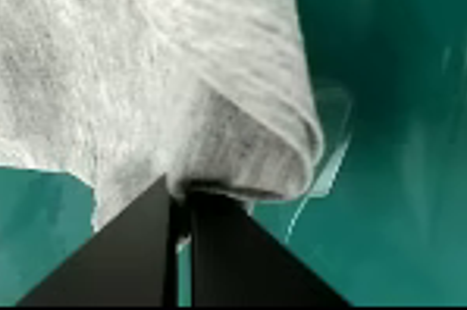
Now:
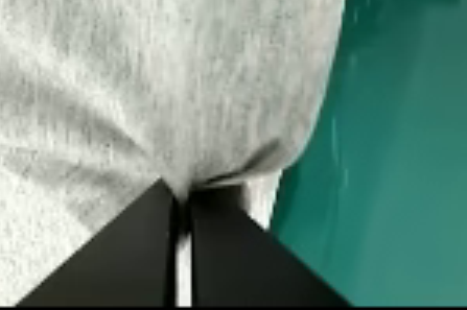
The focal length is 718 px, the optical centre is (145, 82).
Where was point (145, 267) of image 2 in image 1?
on the gripper
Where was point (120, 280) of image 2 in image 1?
on the gripper
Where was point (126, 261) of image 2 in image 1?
on the gripper
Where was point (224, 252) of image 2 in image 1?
on the gripper
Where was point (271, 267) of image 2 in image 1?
on the gripper
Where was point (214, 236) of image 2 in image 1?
on the gripper
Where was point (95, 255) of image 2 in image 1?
on the gripper
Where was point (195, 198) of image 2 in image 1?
on the gripper
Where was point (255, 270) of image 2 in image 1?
on the gripper
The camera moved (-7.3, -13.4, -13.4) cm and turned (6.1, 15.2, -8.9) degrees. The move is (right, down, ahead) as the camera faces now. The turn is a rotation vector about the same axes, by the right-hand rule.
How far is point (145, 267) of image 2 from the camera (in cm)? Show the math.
Match in image 1: it moves with the camera, so can't triangulate
Depth ≈ 11.8 cm
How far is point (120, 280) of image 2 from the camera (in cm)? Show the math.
Match in image 1: it moves with the camera, so can't triangulate
Depth ≈ 11.2 cm
